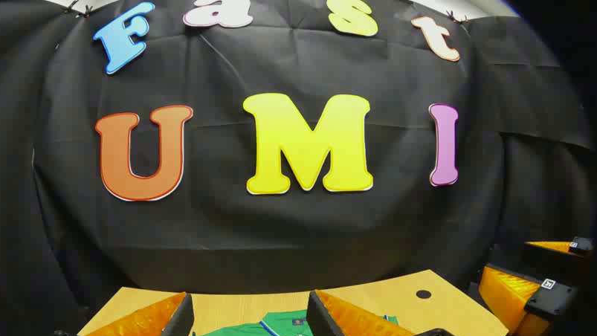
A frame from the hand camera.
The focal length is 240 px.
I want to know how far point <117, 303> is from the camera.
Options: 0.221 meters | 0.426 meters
0.426 meters
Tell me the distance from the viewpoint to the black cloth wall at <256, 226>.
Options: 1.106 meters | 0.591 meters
0.591 meters
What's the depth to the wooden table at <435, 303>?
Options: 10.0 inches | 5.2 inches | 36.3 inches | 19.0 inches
19.0 inches
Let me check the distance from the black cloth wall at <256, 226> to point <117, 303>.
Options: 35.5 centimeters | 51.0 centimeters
51.0 centimeters
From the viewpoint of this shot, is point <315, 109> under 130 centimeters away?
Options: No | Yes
Yes
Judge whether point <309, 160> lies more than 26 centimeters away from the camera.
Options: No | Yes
Yes
